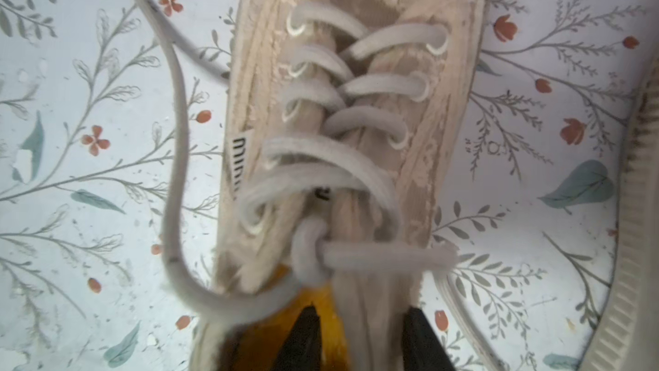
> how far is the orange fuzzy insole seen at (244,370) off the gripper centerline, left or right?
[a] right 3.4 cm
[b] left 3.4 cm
[b] left 3.4 cm
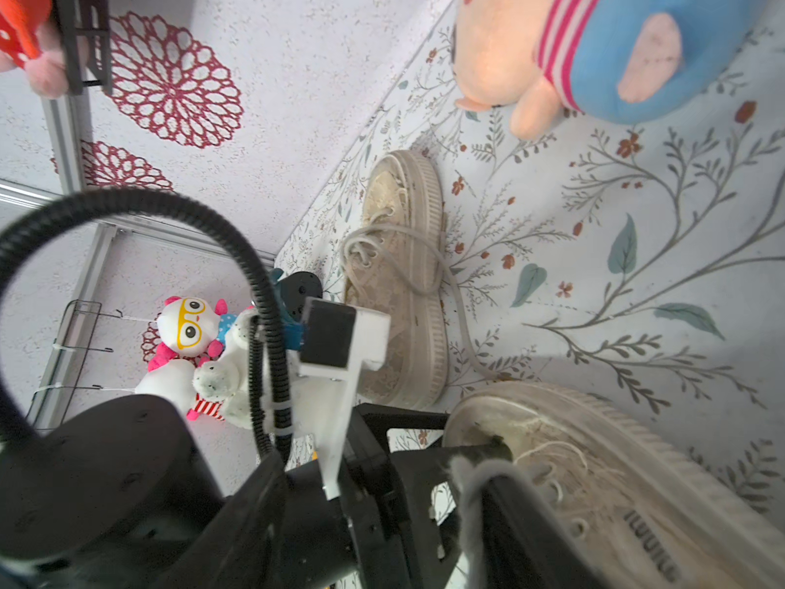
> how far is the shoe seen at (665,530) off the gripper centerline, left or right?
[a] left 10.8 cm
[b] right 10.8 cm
[b] right 10.8 cm
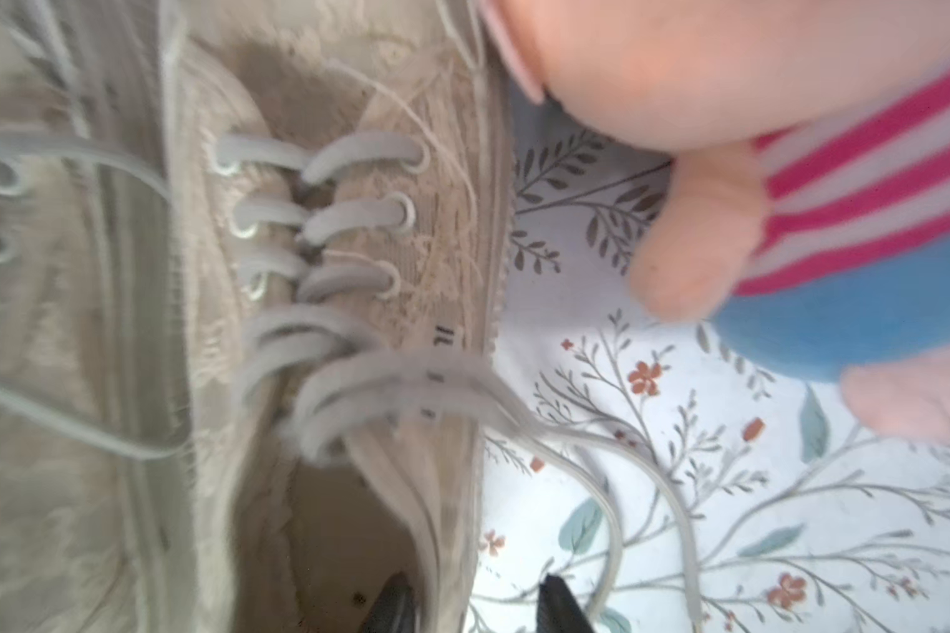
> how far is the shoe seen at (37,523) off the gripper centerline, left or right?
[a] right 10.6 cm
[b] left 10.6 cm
[b] left 10.6 cm
